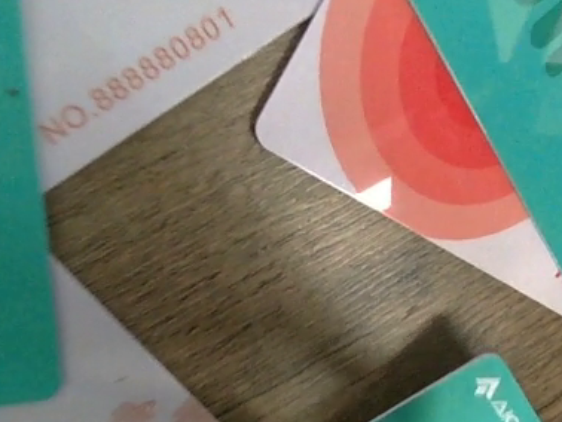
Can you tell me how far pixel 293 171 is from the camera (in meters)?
0.08

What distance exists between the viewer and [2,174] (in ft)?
0.24

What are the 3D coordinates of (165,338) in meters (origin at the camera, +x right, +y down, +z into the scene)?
(-0.017, 0.019, 0.086)

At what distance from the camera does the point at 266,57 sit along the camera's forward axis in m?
0.08

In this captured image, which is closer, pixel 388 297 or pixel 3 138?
pixel 3 138

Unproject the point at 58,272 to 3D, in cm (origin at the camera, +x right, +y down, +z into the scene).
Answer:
(-2.9, 0.8, 7.9)

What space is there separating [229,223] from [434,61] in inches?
1.47

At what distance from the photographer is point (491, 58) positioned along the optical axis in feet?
0.28

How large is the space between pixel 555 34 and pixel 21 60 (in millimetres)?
74

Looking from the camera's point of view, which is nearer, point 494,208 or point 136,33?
point 136,33

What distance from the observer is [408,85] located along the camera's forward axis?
8.4 cm

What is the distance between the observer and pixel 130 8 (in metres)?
0.07

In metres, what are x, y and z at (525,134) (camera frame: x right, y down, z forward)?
(0.039, -0.013, 0.091)

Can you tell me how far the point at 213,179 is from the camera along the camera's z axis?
8.2cm

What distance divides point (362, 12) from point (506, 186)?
37 millimetres

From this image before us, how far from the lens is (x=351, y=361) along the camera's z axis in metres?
0.10

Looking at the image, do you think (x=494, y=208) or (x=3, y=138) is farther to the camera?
(x=494, y=208)

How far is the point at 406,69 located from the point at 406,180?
0.053ft

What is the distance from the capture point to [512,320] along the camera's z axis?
0.10 meters

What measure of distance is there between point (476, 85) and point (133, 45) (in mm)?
48

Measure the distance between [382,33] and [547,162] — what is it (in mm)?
37
